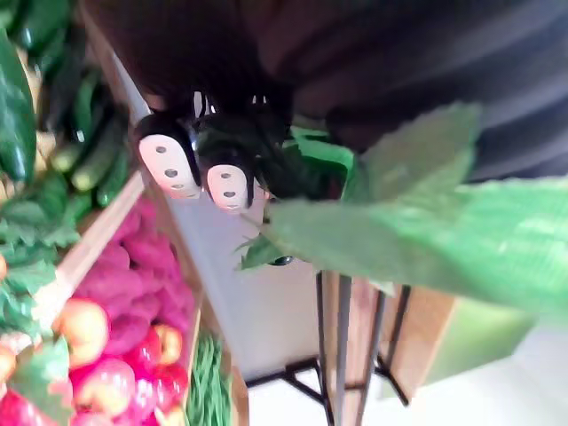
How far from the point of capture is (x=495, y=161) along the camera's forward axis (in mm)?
65

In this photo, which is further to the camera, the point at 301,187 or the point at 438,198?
the point at 301,187

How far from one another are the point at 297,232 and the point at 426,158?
42 mm

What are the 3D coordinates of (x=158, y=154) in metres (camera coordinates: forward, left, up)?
(0.097, 0.048, 0.024)

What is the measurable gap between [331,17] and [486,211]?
0.169 ft

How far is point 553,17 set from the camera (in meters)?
0.046

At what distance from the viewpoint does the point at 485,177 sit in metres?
0.066

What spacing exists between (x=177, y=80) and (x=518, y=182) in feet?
0.291

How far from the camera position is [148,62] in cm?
6.6

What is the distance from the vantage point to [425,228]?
0.067m

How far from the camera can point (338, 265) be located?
8.8 centimetres

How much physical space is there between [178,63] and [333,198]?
0.192ft

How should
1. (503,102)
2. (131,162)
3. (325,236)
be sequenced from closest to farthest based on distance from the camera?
1. (503,102)
2. (325,236)
3. (131,162)

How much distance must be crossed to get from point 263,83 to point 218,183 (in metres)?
0.041

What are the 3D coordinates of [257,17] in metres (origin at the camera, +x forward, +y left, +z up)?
(0.053, 0.007, 0.040)

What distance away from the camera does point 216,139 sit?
0.100m

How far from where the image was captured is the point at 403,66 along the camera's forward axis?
61mm

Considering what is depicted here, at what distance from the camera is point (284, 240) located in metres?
0.089

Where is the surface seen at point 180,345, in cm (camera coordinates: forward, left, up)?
(57.2, 23.4, -26.2)

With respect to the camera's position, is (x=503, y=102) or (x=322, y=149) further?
(x=322, y=149)

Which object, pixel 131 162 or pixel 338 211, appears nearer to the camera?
pixel 338 211

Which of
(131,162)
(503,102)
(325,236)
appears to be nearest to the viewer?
(503,102)

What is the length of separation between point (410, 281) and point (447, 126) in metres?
0.042
